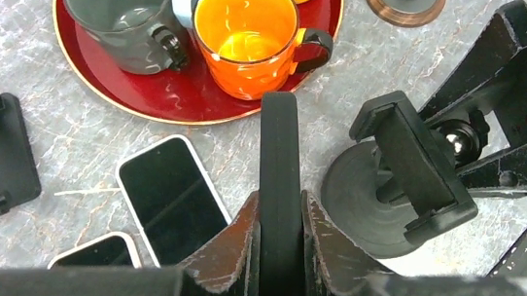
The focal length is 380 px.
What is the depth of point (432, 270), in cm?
35.3
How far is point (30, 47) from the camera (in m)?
0.401
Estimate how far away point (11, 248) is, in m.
0.344
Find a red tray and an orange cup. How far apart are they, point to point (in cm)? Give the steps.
Red tray: pixel (185, 97), depth ≈ 38.6 cm
Orange cup: pixel (250, 34), depth ≈ 39.5 cm
Difference across the image ≈ 9.3 cm
Depth difference = 39.5 - 38.6 = 0.9 cm
Distance = √(difference across the image² + depth difference²) = √(9.3² + 0.9²) = 9.3 cm
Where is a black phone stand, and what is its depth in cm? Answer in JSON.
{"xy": [6, 182], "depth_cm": 35.4}
